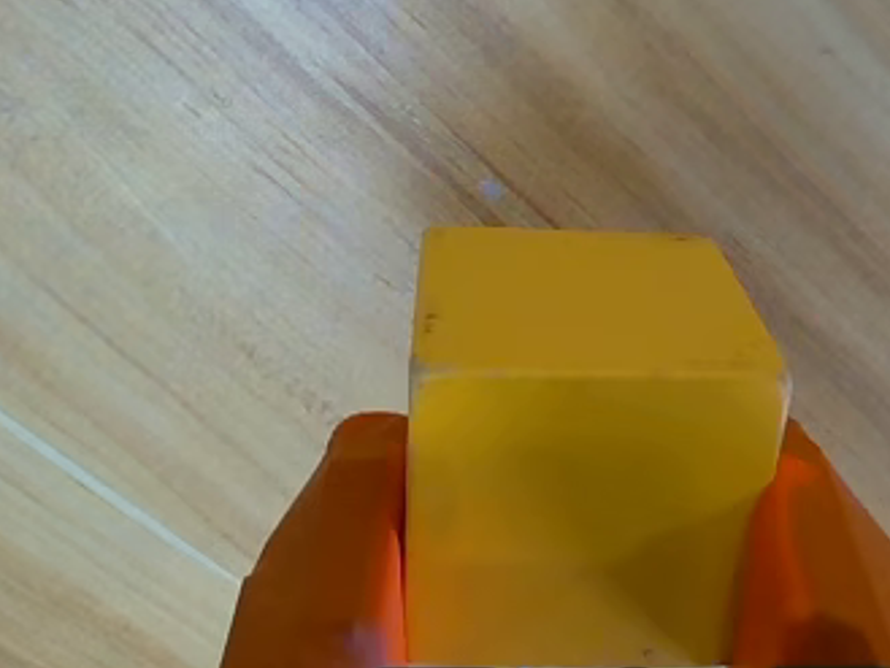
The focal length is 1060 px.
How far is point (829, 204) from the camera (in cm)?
18.7
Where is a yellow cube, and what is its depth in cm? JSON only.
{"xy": [599, 377], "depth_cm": 11.3}
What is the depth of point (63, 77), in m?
0.177
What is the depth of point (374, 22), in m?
0.173
